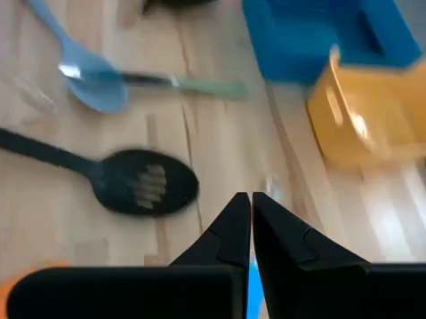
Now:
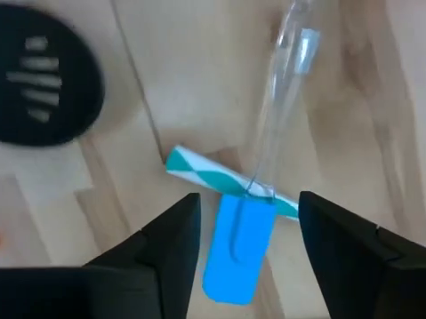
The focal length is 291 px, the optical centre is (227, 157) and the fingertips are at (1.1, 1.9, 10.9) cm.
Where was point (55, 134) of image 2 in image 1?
[148, 212]
